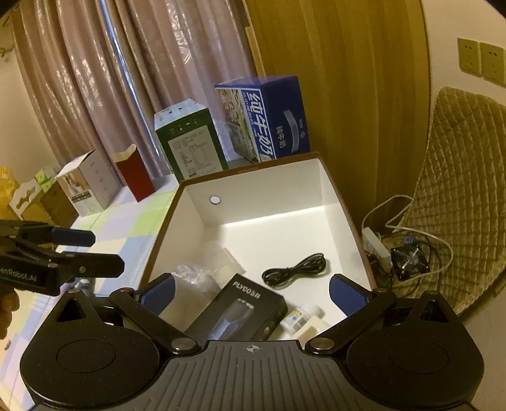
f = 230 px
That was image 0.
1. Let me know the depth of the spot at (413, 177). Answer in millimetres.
The spot at (413, 177) sits about 695 mm away.
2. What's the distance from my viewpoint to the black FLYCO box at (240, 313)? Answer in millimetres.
271 mm or so.
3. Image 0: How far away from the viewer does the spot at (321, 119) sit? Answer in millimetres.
It's about 589 mm away.
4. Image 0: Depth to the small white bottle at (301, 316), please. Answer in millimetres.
266 mm, roughly.
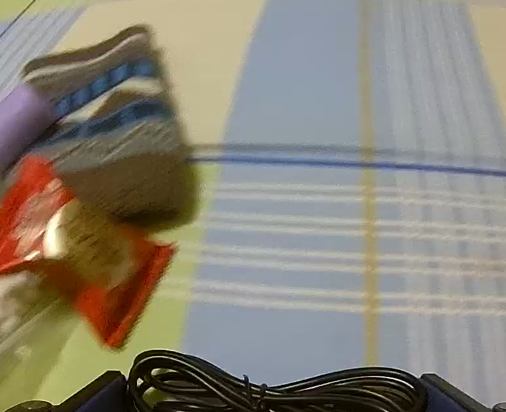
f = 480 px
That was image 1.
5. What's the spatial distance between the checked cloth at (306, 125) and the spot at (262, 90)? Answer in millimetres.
The distance is about 38 mm.
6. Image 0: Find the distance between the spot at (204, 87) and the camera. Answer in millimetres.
It's roughly 1213 mm from the lens.
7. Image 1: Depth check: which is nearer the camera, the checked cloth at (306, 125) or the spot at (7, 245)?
Going with the spot at (7, 245).
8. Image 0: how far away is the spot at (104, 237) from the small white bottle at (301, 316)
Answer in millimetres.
Around 560 mm, point to point.
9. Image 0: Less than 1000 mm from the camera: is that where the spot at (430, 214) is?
yes
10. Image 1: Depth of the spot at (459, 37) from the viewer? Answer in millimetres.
Close to 283 mm.
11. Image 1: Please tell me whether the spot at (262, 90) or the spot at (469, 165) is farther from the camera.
The spot at (262, 90) lies farther out.
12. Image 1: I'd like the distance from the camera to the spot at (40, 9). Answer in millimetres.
The depth is 365 mm.
